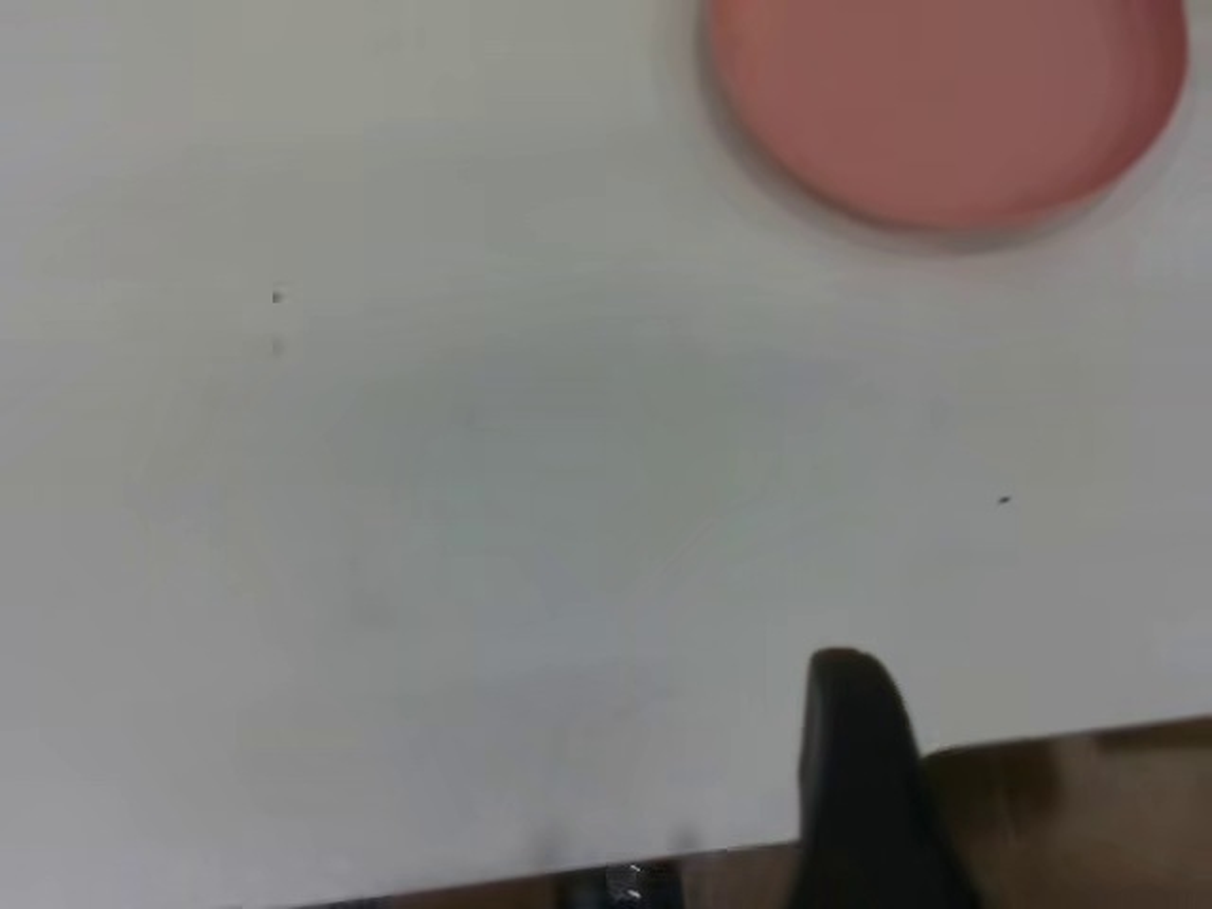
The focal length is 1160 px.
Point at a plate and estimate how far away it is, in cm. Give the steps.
Position in the image: (947, 105)
Opposite edges: (733, 115), (1171, 115)
Size in the image = 1171 − 733 = 438 px
True size ≈ 17.5 cm
Distance = focal length × true size ÷ size in the image = 1160 × 17.5 ÷ 438 = 46.3 cm
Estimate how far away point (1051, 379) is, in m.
0.428
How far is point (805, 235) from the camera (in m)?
0.444
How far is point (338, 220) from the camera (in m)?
0.436
